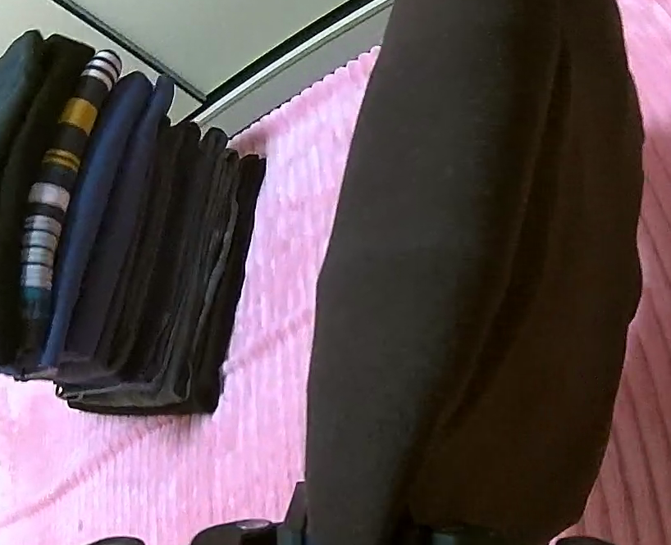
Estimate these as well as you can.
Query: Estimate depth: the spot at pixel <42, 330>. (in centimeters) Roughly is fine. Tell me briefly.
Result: In camera coordinates, the spot at pixel <42, 330> has a depth of 50cm.
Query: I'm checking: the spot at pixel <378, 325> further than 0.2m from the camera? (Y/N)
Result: N.
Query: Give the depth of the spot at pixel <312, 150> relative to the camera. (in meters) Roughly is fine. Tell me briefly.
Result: The distance from the camera to the spot at pixel <312, 150> is 0.70m.
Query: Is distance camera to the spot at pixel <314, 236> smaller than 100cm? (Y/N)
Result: Y.
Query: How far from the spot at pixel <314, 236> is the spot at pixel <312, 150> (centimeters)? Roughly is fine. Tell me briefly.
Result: The straight-line distance between the spot at pixel <312, 150> and the spot at pixel <314, 236> is 12cm.
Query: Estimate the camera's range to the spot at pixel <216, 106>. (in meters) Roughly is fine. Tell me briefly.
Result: In camera coordinates, the spot at pixel <216, 106> has a depth of 1.69m.
